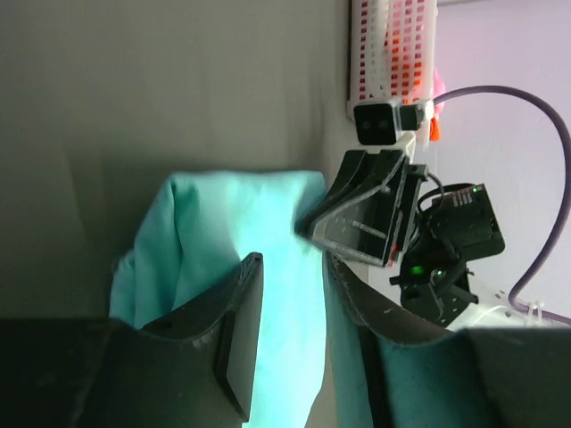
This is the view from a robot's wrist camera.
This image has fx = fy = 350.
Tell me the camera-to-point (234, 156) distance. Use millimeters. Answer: 192
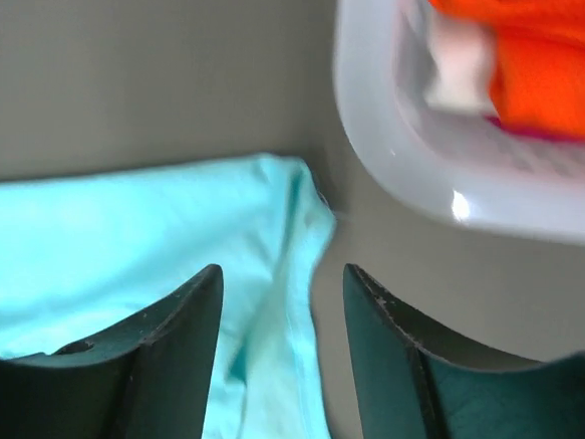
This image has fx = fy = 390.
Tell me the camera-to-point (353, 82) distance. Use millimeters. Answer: 96
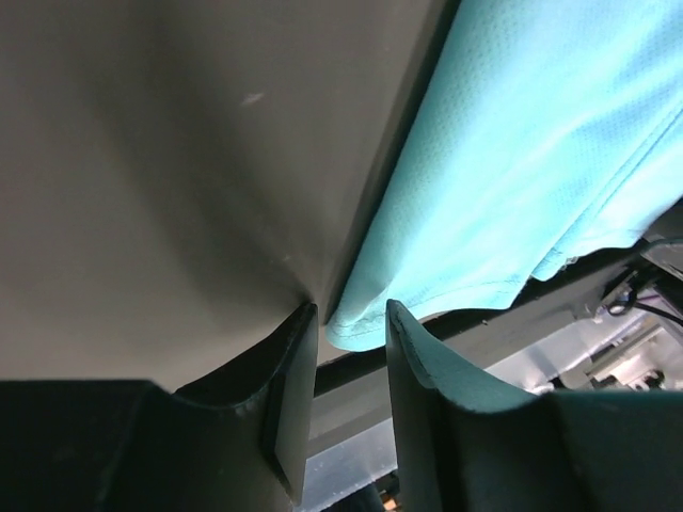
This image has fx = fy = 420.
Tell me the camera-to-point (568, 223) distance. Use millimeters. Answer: 166
